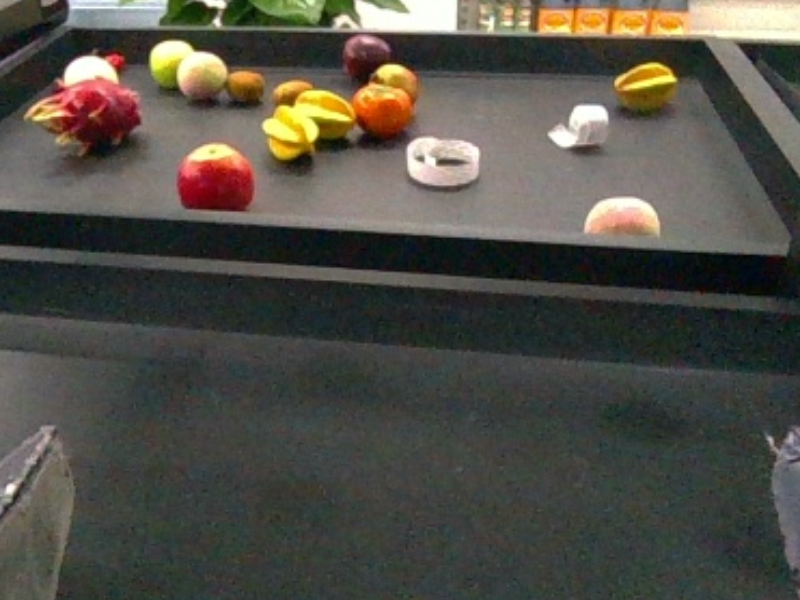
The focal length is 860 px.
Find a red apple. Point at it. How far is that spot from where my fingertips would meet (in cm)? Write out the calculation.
Where the fingertips would meet: pixel (401, 448), depth ≈ 10.0 cm
Red apple: pixel (214, 171), depth ≈ 105.7 cm
Ahead = object depth - fingertip depth = 105.7 - 10.0 = 95.7 cm
Right of the fingertips ≈ -15.4 cm
Down from the fingertips ≈ -12.6 cm
Total distance = sqrt(ahead^2 + right^2 + down^2) = sqrt(95.7^2 + (-15.4)^2 + (-12.6)^2) = 97.7 cm
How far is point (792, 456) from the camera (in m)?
0.095
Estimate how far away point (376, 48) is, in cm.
149.6
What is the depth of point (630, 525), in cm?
64.1
